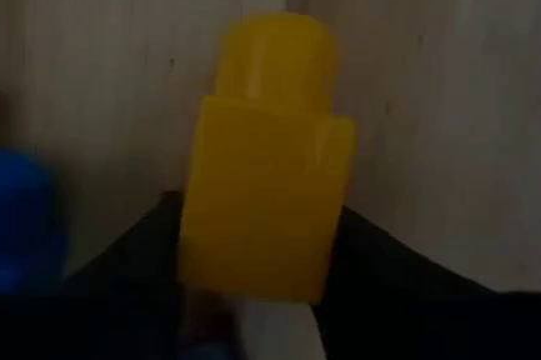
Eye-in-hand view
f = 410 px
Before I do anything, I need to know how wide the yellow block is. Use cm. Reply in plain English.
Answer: The true width of the yellow block is 3.1 cm.
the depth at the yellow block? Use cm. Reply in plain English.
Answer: Relative to the camera, the yellow block sits at a depth of 8.1 cm.
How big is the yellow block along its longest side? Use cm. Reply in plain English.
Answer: The object referred to as the yellow block is roughly 5.9 cm long.
